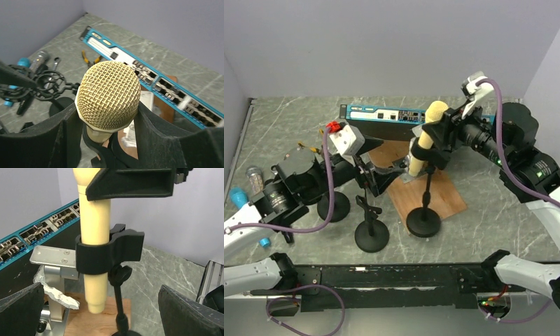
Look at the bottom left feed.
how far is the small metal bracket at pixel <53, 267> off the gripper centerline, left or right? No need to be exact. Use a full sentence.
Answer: Relative to the jaws, the side-to-side position of the small metal bracket at pixel <53, 267> is 9 cm to the left.
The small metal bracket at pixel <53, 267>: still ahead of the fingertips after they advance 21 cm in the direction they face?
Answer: no
